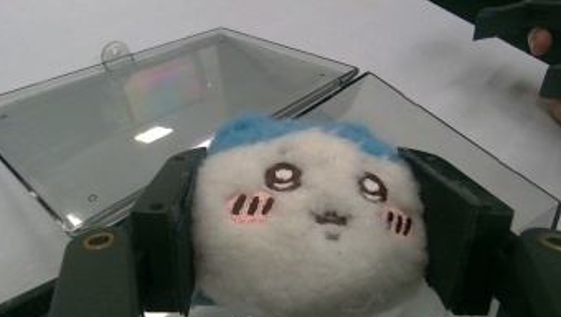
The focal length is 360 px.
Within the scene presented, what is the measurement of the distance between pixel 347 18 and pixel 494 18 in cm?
13.1

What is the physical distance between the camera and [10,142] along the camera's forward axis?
0.173 metres

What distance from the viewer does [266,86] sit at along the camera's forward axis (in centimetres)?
26.0

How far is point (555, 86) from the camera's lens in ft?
0.799

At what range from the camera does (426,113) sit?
208 millimetres

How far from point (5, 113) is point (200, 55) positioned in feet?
0.424

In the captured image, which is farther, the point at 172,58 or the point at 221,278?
the point at 172,58

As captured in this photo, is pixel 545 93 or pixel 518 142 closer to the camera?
pixel 545 93

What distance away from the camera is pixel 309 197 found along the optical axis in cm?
7.4

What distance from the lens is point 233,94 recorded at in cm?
24.4

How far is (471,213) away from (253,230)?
0.043m

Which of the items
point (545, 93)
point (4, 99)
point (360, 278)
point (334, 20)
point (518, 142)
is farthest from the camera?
point (334, 20)

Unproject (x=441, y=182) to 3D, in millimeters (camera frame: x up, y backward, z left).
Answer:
(-5, -80, -35)

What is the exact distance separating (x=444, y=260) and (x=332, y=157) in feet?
0.107

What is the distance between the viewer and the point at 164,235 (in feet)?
0.223

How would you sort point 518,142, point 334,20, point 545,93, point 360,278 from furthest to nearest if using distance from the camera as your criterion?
1. point 334,20
2. point 518,142
3. point 545,93
4. point 360,278

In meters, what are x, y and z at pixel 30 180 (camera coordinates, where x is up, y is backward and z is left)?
(-0.010, -0.162, 0.117)

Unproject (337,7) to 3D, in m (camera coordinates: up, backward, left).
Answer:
(0.161, -0.389, -0.060)

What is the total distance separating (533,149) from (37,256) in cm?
34.8

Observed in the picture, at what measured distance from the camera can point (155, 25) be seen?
0.275 metres

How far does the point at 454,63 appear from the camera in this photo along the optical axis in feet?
1.219

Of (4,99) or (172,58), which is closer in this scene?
(4,99)

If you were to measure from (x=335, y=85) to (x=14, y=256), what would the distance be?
0.172 meters
